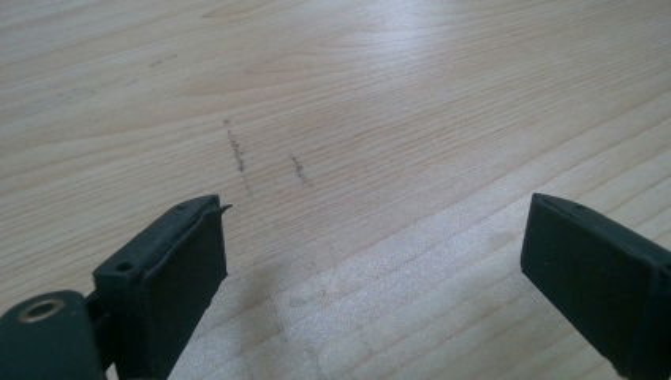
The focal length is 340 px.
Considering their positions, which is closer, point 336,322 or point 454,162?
point 336,322

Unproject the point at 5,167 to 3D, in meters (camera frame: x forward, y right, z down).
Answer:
(0.145, -0.141, -0.010)

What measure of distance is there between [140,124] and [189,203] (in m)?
0.09

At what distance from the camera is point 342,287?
0.11m

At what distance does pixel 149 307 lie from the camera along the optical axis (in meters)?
0.06

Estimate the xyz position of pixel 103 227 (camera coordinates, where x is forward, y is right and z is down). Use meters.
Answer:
(0.129, -0.088, 0.014)

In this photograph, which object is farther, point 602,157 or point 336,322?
point 602,157

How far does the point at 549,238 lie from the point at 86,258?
148 mm

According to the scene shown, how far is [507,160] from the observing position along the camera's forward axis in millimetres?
137

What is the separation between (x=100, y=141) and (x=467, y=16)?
0.19 m

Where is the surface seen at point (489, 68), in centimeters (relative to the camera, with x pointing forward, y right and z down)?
(16.2, 7.3, -5.8)

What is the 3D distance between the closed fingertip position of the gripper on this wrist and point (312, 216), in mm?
23

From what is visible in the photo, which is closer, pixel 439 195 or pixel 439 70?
pixel 439 195

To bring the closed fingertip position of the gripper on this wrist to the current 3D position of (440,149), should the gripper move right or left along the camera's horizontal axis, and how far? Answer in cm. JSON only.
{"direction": "right", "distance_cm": 3.3}

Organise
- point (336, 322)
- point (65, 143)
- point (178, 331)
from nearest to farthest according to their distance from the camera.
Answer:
point (178, 331), point (336, 322), point (65, 143)

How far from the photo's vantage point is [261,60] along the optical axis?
0.17 metres

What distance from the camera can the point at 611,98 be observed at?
0.15 metres

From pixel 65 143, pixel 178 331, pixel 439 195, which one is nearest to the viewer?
pixel 178 331

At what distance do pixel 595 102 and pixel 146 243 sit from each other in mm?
179

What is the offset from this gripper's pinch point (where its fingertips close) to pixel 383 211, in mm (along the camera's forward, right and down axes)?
(14, 8, 0)

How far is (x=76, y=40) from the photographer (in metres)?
0.18

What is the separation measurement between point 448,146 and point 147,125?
131 millimetres

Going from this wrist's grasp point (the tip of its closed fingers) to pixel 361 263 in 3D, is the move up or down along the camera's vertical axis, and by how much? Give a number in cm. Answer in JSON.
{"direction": "down", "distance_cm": 1.8}

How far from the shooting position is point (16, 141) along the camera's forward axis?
0.498 ft

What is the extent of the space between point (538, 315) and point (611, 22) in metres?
0.16

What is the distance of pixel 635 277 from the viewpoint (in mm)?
61

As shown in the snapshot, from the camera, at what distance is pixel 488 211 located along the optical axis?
0.413 feet
